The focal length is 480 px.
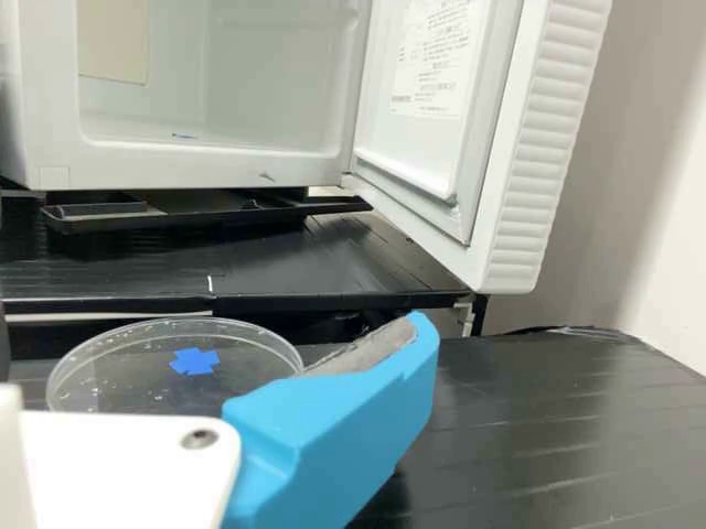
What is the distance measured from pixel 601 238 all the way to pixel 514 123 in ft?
0.519

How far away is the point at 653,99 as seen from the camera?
1.031 ft

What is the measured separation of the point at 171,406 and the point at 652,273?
291 millimetres

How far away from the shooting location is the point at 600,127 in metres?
0.353

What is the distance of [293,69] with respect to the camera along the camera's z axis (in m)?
0.563

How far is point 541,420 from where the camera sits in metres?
0.205

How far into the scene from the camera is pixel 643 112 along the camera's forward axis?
321 millimetres

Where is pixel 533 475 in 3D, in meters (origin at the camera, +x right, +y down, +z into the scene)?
(0.063, 0.075, 0.173)

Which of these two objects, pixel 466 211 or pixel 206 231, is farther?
pixel 206 231

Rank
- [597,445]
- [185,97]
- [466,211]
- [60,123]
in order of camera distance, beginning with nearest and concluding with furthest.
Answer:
[597,445] < [466,211] < [60,123] < [185,97]

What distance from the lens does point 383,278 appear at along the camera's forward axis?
362mm

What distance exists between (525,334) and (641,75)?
7.59 inches

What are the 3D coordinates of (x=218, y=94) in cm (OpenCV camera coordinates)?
(-18.6, -23.0, 65.3)

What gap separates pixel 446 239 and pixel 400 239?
0.185 m

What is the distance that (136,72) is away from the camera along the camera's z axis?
0.610 metres

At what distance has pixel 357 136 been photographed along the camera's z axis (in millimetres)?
517

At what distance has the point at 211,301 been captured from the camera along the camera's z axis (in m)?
0.297

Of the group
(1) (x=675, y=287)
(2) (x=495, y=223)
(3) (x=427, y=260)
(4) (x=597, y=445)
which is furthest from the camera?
(3) (x=427, y=260)

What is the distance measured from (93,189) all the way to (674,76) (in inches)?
15.73

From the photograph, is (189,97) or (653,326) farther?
(189,97)

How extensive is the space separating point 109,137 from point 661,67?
0.390 m

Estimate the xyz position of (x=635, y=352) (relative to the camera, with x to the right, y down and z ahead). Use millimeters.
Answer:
(161, 51, 281)

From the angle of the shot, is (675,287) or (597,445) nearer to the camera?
(597,445)
